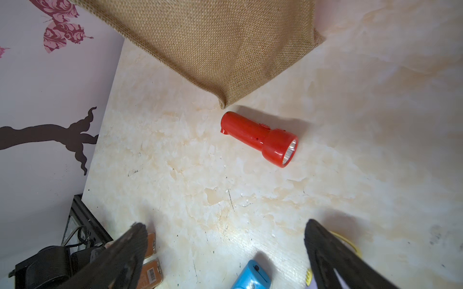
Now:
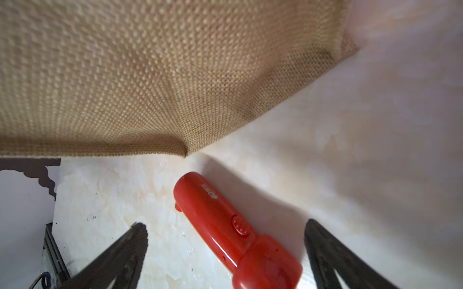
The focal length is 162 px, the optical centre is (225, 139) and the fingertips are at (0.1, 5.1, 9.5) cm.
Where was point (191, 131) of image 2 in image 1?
[234, 85]
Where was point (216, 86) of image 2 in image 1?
[258, 49]
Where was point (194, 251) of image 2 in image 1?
[227, 165]
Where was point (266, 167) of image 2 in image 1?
[277, 104]
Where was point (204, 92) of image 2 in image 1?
[252, 52]
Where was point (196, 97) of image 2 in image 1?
[247, 56]
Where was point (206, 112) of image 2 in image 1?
[248, 67]
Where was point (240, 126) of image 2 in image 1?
[262, 82]
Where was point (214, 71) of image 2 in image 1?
[260, 41]
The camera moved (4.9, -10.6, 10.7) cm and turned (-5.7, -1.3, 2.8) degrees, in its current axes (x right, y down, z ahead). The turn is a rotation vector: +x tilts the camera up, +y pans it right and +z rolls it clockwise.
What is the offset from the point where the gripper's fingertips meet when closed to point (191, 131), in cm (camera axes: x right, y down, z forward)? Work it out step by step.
Same point in image 1: (234, 85)
Lens distortion: small, but non-square pixels can throw off triangulation
Depth: about 15.6 cm
Right of the camera = (x - centre x) * depth / focal length = (191 - 225) * 15.6 / 162 = -3.3 cm
Down from the camera = (y - centre y) * depth / focal length = (131 - 139) * 15.6 / 162 = -0.8 cm
From the fingertips = (right, down, depth) - fingertips = (-3.3, -0.8, 15.6) - (0.1, 5.1, 9.5) = (-3.4, -5.9, 6.1) cm
Is that point where the fingertips would close? no
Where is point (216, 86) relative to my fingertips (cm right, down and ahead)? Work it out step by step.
Same point in image 1: (258, 49)
Lens distortion: small, but non-square pixels can throw off triangulation
Depth: about 9.5 cm
Right of the camera: about -0.5 cm
Down from the camera: about -2.8 cm
From the fingertips = (right, down, depth) - fingertips = (-0.5, -2.8, 9.5) - (0.1, 5.1, 9.5) = (-0.6, -7.9, 0.0) cm
Is that point where the fingertips would close? no
